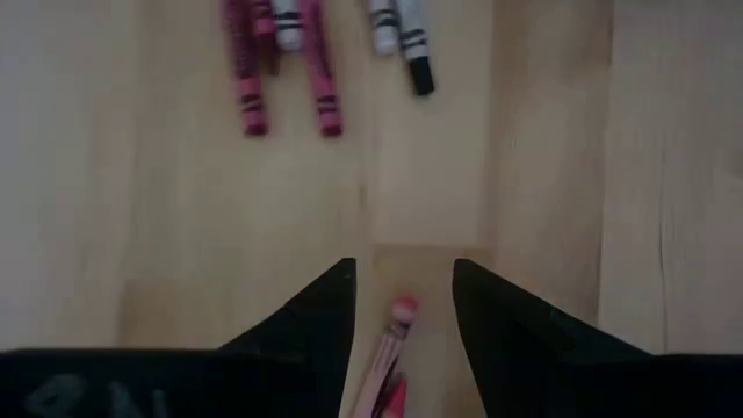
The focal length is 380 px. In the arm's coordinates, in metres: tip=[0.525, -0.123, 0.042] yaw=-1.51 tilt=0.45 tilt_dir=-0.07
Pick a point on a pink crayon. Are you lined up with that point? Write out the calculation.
Pink crayon: at (397, 328)
Where the gripper would land: (395, 270)
Error right in the image: about 0.000 m
Error up in the image: about -0.021 m
Image right, in the arm's axes = (cos(yaw), sin(yaw)) = (cos(-1.51), sin(-1.51)) = (0.061, -0.998)
Image up, in the arm's axes = (-sin(yaw), cos(yaw)) = (0.998, 0.061)
Move = error right * image right + error up * image up = 0.000 * (0.061, -0.998) + (-0.021) * (0.998, 0.061) = (-0.021, -0.001) m
Goal = tip + move = (0.525, -0.123) + (-0.021, -0.001) = (0.504, -0.124) m
Length of the move = sqrt((-0.021)^2 + (-0.001)^2) = 0.021 m
Lined up (within 0.02 m)? 0.021 >= 0.02, so no
